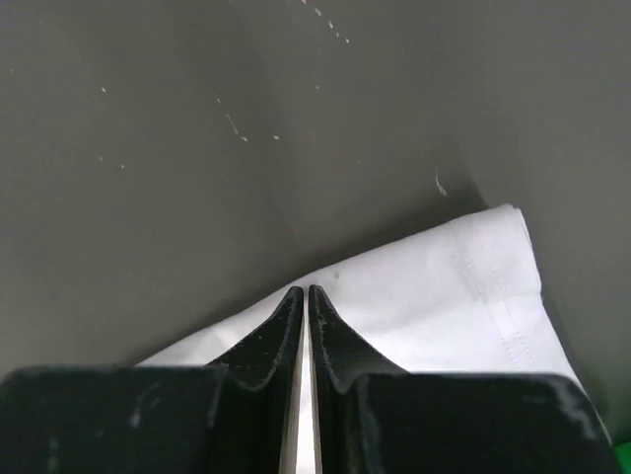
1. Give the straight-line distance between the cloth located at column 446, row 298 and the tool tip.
approximately 5.4 centimetres
